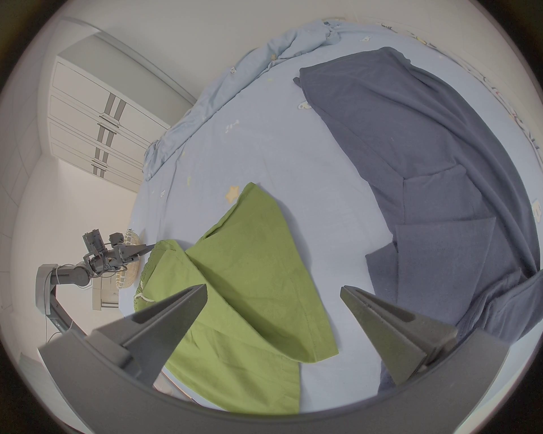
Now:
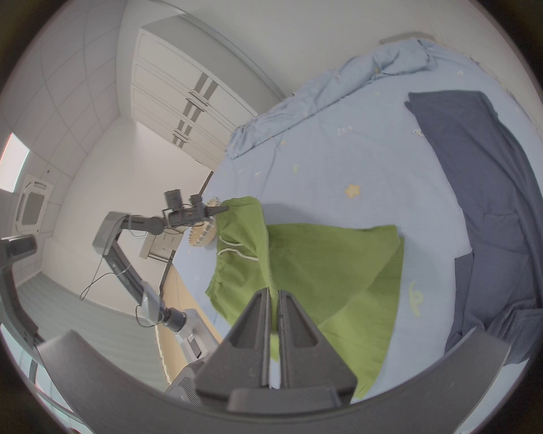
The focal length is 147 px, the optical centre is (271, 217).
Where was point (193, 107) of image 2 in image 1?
[106, 131]
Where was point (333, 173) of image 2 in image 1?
[217, 177]
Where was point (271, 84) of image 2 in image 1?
[183, 92]
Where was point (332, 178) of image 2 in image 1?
[215, 184]
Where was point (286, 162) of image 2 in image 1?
[182, 175]
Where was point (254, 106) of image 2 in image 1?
[165, 118]
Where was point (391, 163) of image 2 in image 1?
[271, 149]
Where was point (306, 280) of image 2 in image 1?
hidden
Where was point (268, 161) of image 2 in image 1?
[171, 177]
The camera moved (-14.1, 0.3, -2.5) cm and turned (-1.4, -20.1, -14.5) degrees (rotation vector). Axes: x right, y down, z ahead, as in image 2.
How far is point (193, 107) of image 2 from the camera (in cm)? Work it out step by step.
Same point in image 1: (106, 131)
Lens distortion: too large to triangulate
Estimated depth ≈ 123.7 cm
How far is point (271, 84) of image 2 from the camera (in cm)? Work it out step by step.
Same point in image 1: (183, 92)
Lens distortion: too large to triangulate
Estimated depth ≈ 126.8 cm
